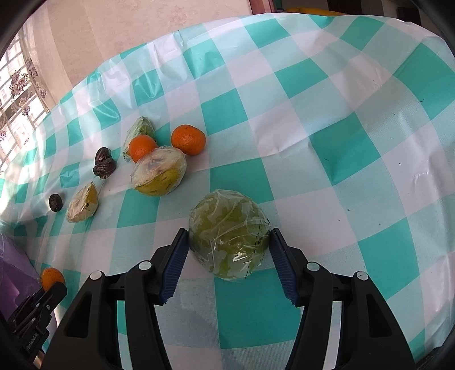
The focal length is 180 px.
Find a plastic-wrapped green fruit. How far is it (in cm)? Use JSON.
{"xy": [229, 229], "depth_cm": 9.6}
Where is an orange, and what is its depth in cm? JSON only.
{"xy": [187, 138], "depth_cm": 17.9}
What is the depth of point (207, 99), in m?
0.23
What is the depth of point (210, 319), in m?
0.10
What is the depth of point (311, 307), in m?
0.05
